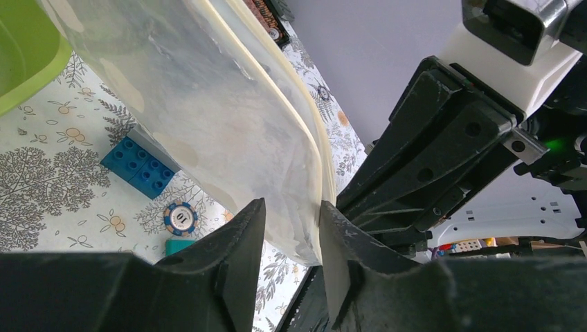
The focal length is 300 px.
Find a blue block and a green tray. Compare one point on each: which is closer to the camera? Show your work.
Blue block: pixel (154, 176), depth ≈ 31.4 cm
Green tray: pixel (35, 50), depth ≈ 24.6 cm
Compare the depths: 24.6 < 31.4
Answer: green tray
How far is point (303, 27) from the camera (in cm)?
72.7
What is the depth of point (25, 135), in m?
0.260
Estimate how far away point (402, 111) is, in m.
0.170
